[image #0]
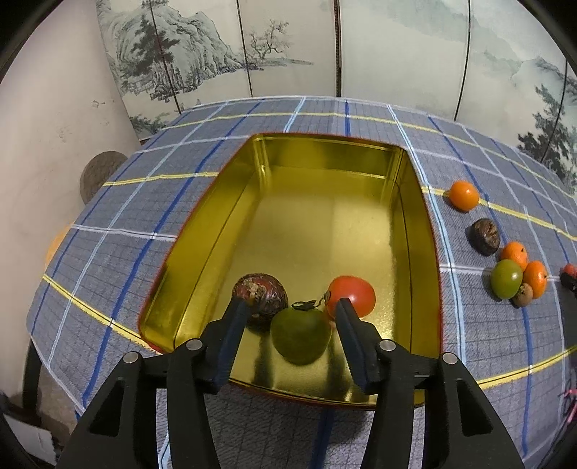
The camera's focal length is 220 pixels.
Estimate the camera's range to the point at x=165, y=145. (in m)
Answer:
0.368 m
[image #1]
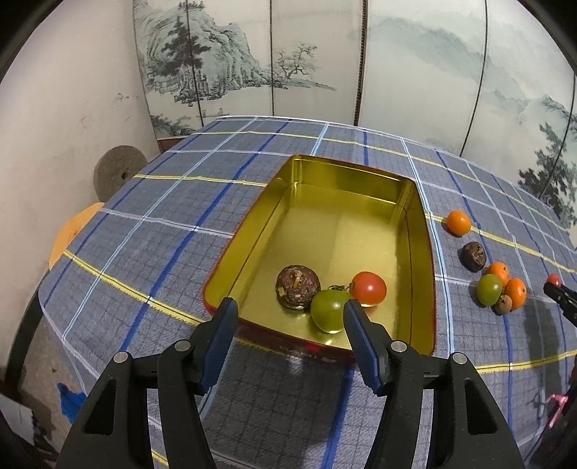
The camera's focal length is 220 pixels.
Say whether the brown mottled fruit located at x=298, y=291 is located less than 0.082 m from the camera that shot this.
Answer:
no
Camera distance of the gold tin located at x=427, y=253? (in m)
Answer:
0.178 m
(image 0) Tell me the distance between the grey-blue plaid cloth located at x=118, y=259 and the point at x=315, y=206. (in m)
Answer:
0.231 m
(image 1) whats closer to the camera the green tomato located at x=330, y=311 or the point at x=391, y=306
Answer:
the green tomato located at x=330, y=311
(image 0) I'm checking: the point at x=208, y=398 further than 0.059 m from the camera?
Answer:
yes
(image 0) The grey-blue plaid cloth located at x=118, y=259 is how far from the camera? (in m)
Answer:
0.200 m
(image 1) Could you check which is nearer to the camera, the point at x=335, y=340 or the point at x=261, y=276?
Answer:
the point at x=335, y=340
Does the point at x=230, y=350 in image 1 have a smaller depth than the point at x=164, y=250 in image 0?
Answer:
yes
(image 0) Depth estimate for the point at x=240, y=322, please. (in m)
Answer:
0.099 m
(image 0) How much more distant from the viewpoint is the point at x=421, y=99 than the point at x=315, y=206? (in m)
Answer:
0.383 m
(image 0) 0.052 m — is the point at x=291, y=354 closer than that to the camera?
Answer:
no
